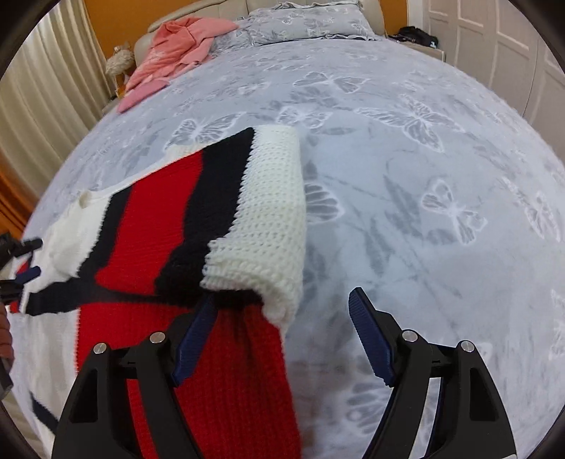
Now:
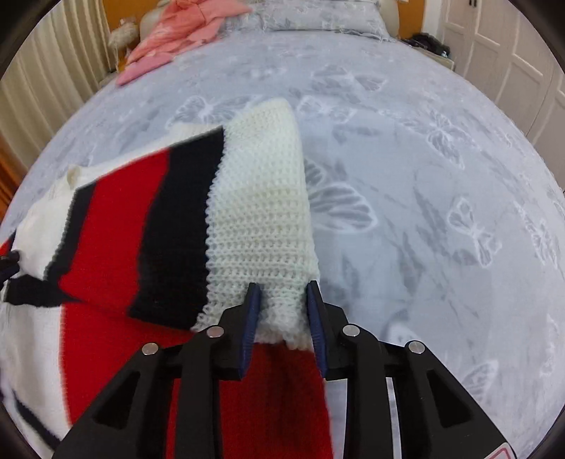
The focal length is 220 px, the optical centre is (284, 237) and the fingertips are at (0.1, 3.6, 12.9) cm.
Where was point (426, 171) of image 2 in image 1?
[399, 159]
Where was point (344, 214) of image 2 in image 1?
[312, 208]
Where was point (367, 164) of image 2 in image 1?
[337, 161]
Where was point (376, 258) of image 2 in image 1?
[342, 244]
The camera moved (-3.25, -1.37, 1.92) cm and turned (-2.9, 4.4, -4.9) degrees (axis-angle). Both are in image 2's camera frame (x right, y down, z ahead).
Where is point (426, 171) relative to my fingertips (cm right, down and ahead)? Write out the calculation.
Match in image 1: (399, 159)
Lens distortion: too large to triangulate
Depth ~ 18.0 cm
Right of the camera ~ 14.4 cm
Down from the camera ~ -6.7 cm
Offset = (right, down, depth) - fingertips = (14.4, -6.7, 18.0) - (0.1, 3.6, 12.9) = (14.3, -10.3, 5.1) cm
If I closed now, would that point be between the fingertips? no
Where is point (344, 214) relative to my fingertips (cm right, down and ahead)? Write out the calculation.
Match in image 1: (312, 208)
Lens distortion: small
With the camera's turn undone = (312, 208) rotated by (2.9, -4.4, 4.9) degrees = (298, 199)
Parallax in x = 298 - 344 = -46 px
Pixels from centre = 298 - 284 = 14 px
Depth = (focal length * move right - pixels from centre * move ahead) / parallax = (220 * (-3.25) - 14 * 1.92) / (-46) = (-715 - 26.88) / (-46) = -741.88 / (-46) = 16.1 cm
Right of the camera ~ 4.6 cm
Down from the camera ~ -1.7 cm
Offset = (right, down, depth) - fingertips = (4.6, -1.7, 16.1) - (0.1, 3.6, 12.9) = (4.5, -5.3, 3.2) cm
If I closed now, would that point be between the fingertips? no
